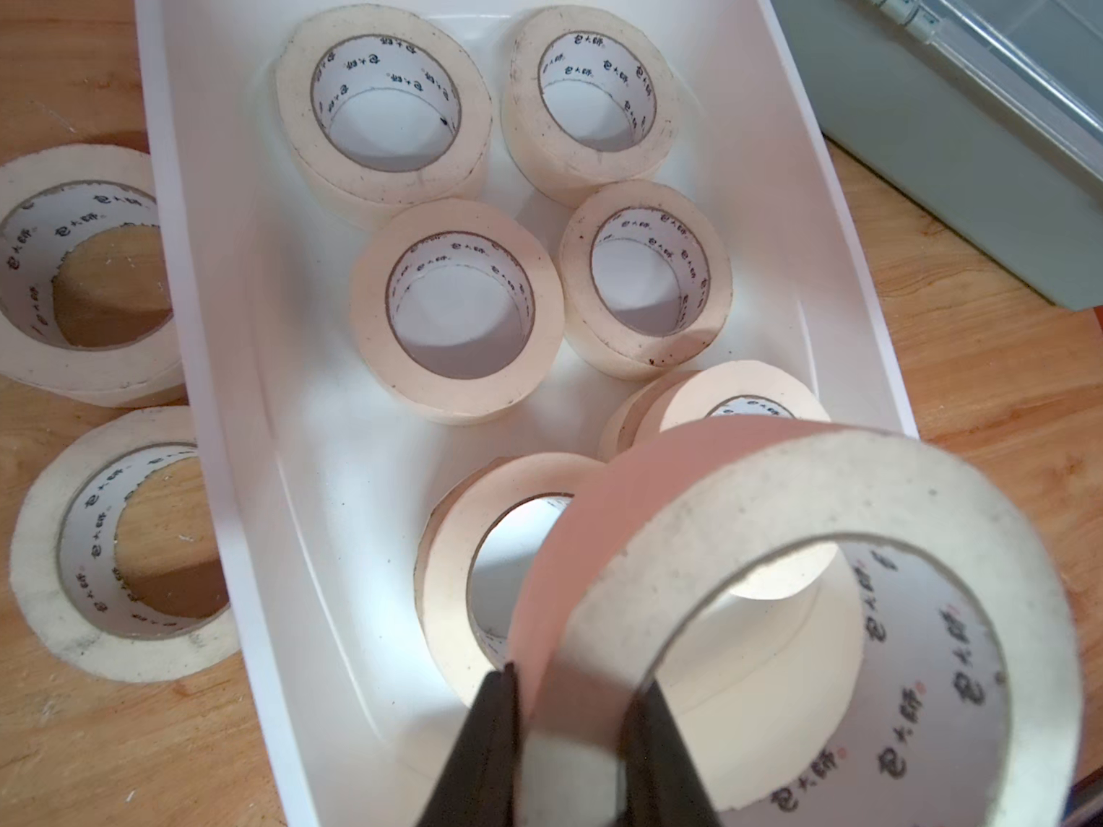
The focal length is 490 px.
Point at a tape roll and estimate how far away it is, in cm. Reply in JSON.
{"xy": [140, 645], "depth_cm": 20.9}
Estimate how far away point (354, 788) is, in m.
0.198
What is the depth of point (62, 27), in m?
0.272
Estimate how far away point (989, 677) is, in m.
0.091
